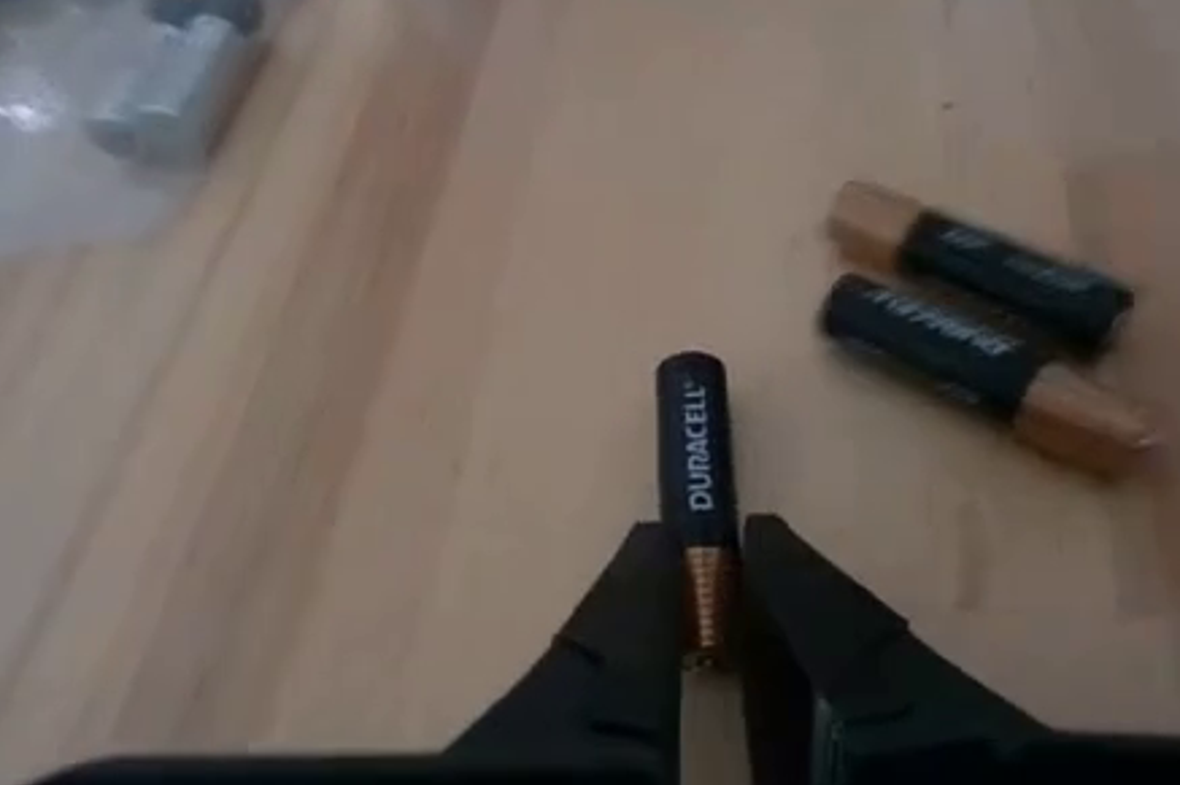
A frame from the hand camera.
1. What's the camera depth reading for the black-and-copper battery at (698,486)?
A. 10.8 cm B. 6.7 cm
A. 10.8 cm
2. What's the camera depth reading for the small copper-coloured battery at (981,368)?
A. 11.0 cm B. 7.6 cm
A. 11.0 cm
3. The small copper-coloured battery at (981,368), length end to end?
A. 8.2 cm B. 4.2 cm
B. 4.2 cm
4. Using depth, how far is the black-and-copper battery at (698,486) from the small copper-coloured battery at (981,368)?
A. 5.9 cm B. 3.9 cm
B. 3.9 cm
